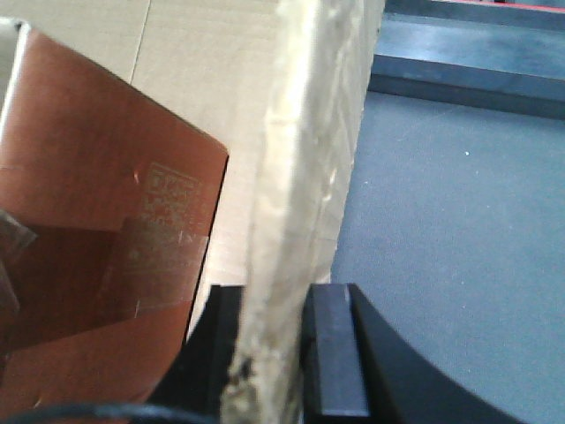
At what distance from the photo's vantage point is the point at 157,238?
213 mm

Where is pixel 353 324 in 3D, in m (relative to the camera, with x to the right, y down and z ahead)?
(0.016, 0.028, 0.095)

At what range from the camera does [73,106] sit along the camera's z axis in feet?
0.48

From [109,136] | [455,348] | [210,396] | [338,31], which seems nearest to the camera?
[210,396]

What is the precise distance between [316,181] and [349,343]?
4.1cm

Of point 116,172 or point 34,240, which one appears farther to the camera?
point 116,172

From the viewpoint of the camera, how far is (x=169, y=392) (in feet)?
0.25

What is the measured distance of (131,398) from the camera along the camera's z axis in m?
0.23

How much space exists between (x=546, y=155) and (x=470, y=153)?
10.3cm

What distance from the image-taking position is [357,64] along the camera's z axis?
140 millimetres

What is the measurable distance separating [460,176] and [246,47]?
44.6 centimetres

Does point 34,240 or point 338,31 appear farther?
point 34,240

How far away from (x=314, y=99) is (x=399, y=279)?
50.4cm

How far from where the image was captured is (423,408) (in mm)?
64

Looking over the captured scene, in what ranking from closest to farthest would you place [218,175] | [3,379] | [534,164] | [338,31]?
[338,31]
[3,379]
[218,175]
[534,164]

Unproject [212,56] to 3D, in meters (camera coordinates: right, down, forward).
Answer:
(-0.047, -0.095, 0.297)

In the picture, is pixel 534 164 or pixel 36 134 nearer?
pixel 36 134

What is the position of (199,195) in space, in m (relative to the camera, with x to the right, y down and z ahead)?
(-0.048, -0.001, 0.252)

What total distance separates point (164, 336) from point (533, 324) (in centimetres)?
44.9

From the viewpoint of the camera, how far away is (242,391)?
0.257 feet

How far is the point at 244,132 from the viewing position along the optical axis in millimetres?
290

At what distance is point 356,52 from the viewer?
0.428 ft

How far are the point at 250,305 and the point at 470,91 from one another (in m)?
0.68
